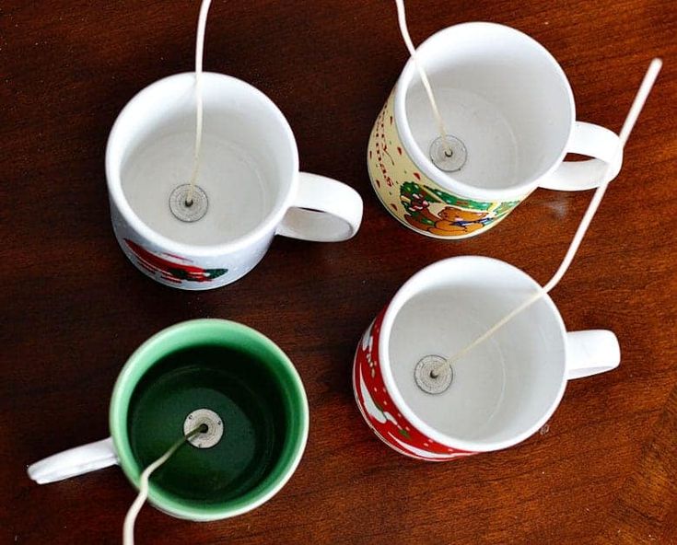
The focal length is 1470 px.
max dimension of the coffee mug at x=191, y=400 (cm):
12
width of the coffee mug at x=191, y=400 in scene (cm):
8
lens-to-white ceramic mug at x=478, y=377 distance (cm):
66
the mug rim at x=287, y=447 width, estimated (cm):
8
